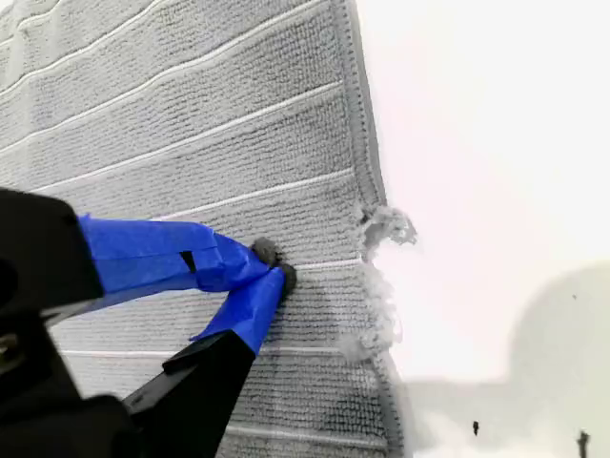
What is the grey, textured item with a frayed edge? A cloth towel
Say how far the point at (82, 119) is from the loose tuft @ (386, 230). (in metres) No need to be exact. 0.16
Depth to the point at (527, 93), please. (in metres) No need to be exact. 0.10
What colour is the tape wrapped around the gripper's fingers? The tape on the gripper's fingers is blue.
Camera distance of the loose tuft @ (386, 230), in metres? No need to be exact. 0.12
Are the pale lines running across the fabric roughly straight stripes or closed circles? Roughly straight stripes
